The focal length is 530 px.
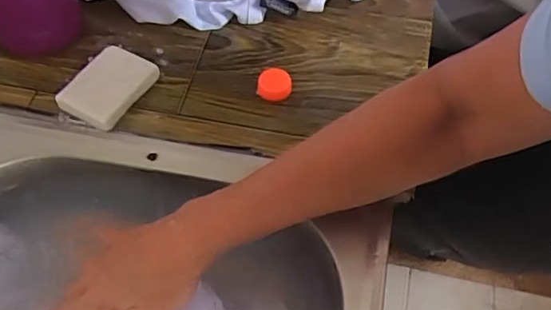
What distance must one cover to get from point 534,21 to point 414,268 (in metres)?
1.046

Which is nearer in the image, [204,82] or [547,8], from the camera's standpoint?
[547,8]

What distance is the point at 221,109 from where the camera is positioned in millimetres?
492

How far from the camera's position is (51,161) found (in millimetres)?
469

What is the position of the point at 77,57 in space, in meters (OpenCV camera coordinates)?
(-0.196, -0.096, 0.527)

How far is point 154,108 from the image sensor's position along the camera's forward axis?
0.496 meters

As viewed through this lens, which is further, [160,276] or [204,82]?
[204,82]

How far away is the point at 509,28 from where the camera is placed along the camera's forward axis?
332 mm

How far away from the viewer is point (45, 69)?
0.519 metres

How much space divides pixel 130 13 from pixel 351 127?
0.298 metres

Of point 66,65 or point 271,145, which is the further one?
point 66,65

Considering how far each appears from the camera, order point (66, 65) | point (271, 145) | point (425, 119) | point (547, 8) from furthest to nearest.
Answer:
point (66, 65) → point (271, 145) → point (425, 119) → point (547, 8)

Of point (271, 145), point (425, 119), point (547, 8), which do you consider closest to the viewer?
point (547, 8)

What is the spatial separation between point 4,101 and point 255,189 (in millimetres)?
276

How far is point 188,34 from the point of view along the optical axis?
21.60 inches

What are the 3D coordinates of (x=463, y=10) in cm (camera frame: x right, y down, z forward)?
(40.0, -30.7, 113.4)

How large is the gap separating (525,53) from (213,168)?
25.9 centimetres

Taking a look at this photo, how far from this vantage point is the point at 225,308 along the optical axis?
1.389ft

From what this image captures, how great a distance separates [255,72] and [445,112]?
0.215m

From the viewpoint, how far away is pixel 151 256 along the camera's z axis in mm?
374

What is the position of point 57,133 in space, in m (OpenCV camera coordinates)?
(-0.194, -0.019, 0.472)

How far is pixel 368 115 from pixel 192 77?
0.666 ft

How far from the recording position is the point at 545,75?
277 mm
